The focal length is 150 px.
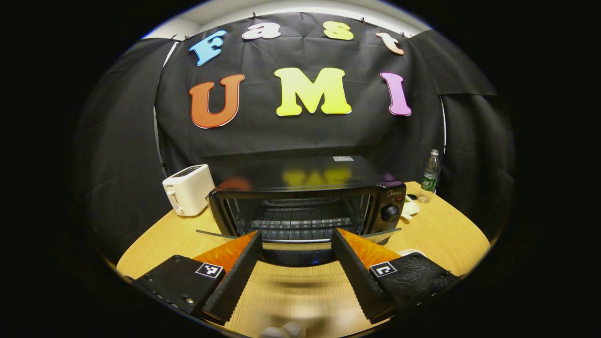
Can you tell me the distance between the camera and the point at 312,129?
590 millimetres

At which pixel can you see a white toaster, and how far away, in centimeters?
[188, 189], 37.8 centimeters

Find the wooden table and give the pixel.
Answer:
[451, 235]

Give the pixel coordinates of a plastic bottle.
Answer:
(430, 175)

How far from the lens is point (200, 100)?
51.7 cm

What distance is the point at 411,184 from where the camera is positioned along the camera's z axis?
0.525m

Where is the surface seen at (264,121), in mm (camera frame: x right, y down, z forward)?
(-143, -238, 574)

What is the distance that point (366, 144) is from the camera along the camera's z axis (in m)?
0.612

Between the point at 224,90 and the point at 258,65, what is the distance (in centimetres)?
20.0

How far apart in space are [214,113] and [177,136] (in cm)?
25.3

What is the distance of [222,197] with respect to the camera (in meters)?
0.215

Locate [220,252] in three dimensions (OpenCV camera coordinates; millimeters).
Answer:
(-62, 72, 90)

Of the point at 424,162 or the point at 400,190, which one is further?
the point at 424,162

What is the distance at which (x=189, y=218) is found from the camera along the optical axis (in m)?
0.390

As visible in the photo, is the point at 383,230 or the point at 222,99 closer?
the point at 383,230

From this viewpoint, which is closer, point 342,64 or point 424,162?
point 342,64

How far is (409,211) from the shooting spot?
0.339 m

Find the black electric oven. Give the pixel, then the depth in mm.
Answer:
(308, 172), 272 mm

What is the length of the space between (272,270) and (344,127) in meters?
0.618

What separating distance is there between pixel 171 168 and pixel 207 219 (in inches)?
19.88

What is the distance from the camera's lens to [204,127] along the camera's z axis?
0.563m
